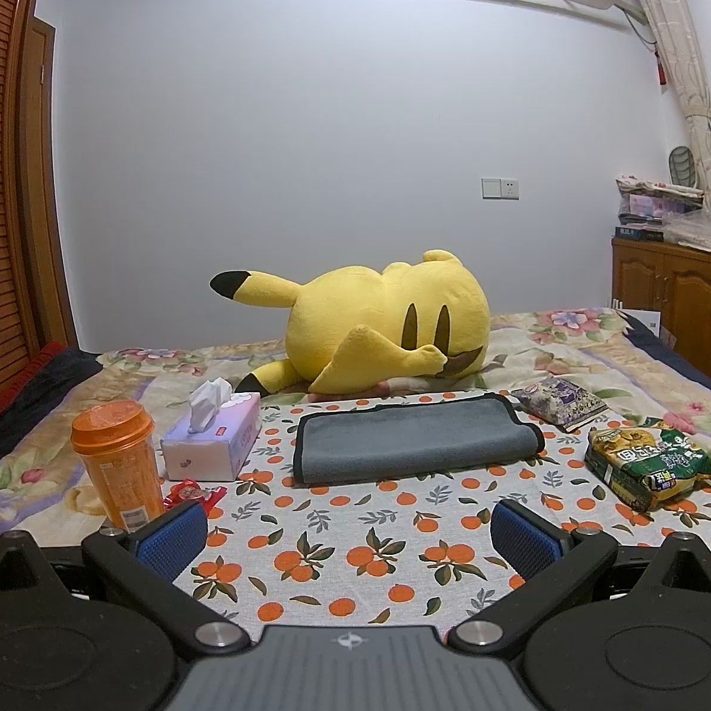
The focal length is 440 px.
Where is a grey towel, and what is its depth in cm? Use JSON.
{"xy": [385, 441], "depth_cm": 54.8}
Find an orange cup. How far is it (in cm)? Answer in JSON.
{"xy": [111, 434], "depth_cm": 34.5}
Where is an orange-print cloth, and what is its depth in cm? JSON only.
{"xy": [402, 551], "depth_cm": 38.0}
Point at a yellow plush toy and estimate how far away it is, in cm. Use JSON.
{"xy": [359, 329], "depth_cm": 68.9}
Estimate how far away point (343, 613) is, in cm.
31.5
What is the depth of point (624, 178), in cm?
160.5
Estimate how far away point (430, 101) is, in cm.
153.5
